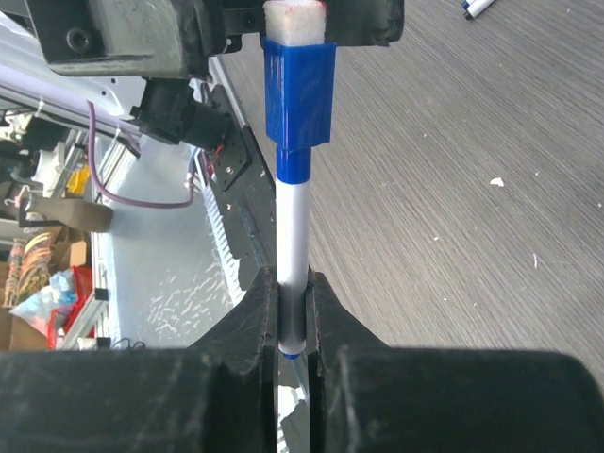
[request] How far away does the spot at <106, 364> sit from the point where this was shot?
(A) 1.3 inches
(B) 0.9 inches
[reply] (A) 1.3 inches
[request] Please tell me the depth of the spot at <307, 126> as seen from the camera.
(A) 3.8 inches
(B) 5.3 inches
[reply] (A) 3.8 inches
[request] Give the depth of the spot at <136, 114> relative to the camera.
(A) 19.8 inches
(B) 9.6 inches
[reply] (A) 19.8 inches
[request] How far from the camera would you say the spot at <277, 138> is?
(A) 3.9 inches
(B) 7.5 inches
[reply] (A) 3.9 inches
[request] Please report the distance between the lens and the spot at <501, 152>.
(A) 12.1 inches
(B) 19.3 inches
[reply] (A) 12.1 inches
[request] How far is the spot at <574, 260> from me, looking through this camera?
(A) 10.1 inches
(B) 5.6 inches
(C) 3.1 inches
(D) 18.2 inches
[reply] (A) 10.1 inches
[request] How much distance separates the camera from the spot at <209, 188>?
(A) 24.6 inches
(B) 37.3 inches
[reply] (A) 24.6 inches
